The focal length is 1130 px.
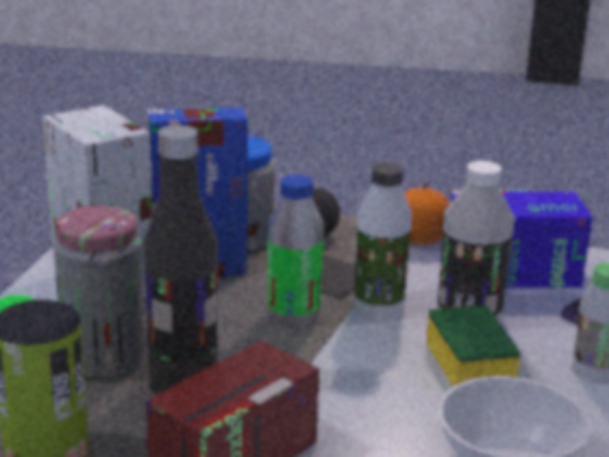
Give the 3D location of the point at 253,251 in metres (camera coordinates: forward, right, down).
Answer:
(1.229, -0.055, 0.025)

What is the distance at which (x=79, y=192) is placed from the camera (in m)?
1.067

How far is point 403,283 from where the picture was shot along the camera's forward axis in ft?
3.597

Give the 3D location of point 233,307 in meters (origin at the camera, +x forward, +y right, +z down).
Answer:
(1.114, -0.070, 0.078)

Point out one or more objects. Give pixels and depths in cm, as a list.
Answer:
- sponge (470, 344): 99.0 cm
- bottle (383, 246): 106.8 cm
- jar (103, 286): 94.5 cm
- box (231, 425): 81.2 cm

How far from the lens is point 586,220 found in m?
1.144

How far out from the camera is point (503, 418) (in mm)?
927

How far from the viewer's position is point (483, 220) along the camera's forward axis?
3.413ft

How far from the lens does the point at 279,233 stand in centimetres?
104.2

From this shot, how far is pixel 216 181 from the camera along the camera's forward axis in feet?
3.706

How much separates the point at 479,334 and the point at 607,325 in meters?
0.110

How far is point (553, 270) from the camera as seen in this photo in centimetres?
116.5

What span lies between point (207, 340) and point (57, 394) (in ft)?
0.509
